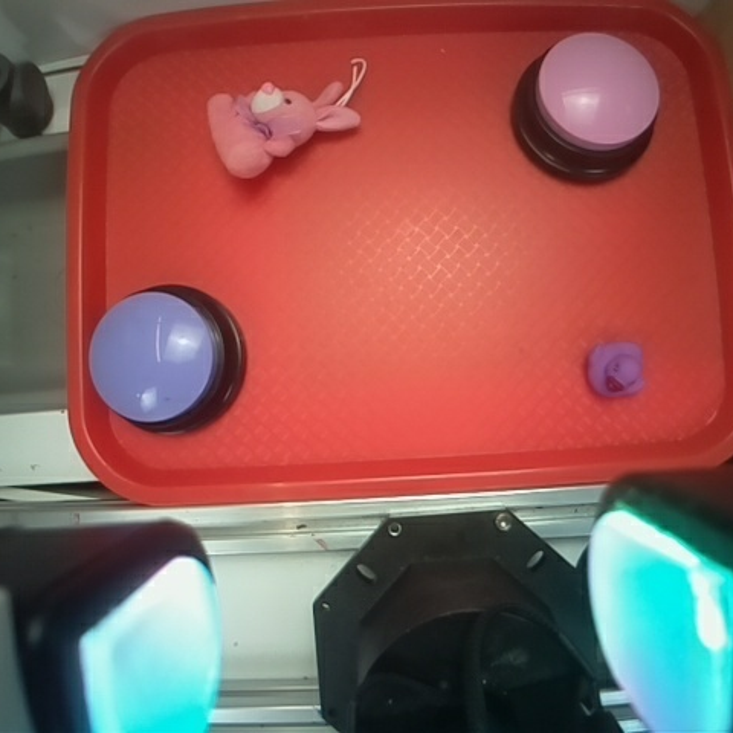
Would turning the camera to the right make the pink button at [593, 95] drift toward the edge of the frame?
no
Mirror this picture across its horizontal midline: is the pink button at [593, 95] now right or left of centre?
right
